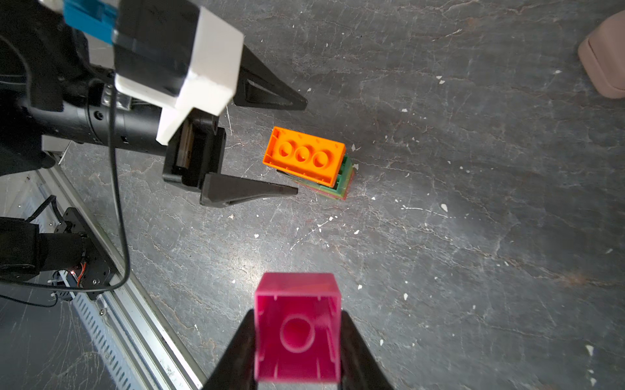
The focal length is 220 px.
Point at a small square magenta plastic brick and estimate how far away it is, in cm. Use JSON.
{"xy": [296, 299], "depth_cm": 8.6}
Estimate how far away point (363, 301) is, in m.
0.27
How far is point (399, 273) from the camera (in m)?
0.26
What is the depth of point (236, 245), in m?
0.33
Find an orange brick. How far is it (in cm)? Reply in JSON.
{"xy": [309, 156], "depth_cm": 17.6}
